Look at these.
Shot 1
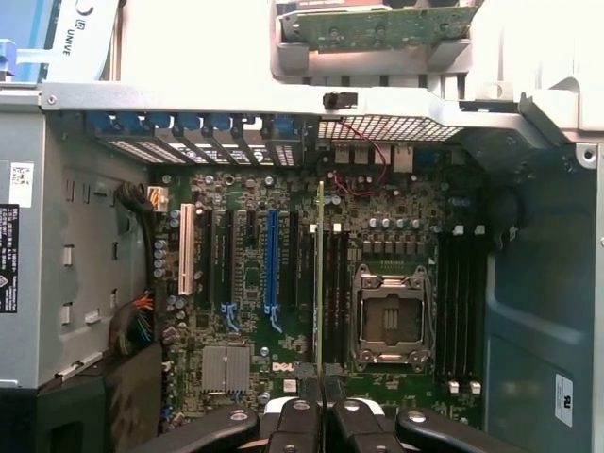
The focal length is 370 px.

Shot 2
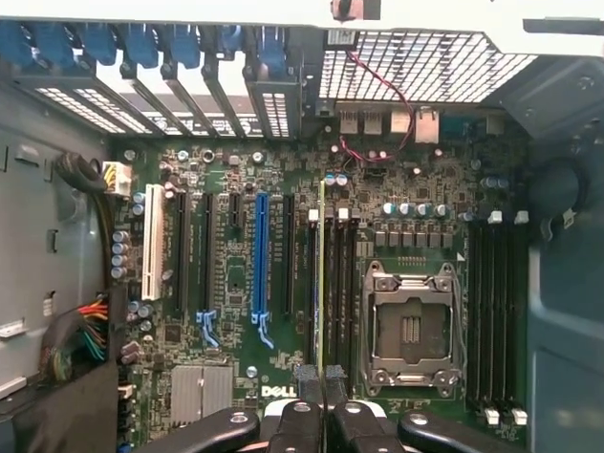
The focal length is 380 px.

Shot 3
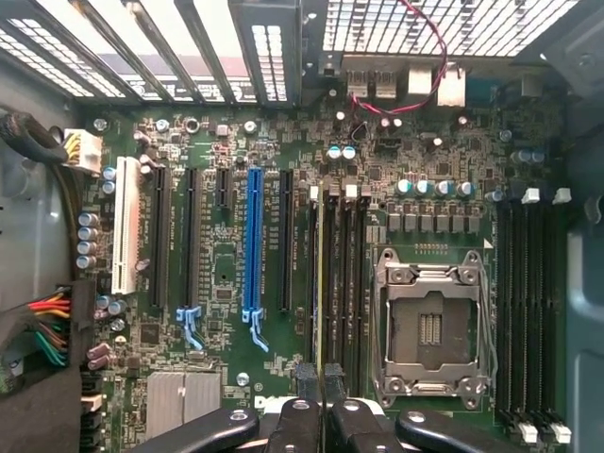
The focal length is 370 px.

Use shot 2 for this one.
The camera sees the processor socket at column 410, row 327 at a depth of 28.7 cm.
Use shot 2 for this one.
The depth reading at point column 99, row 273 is 28.5 cm.
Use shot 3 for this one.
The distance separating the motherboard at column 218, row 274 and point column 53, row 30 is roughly 15.3 cm.
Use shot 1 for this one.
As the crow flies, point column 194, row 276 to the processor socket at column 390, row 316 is 19.0 cm.
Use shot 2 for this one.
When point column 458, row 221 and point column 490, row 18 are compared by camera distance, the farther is point column 458, row 221.
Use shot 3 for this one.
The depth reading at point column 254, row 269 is 23.5 cm.
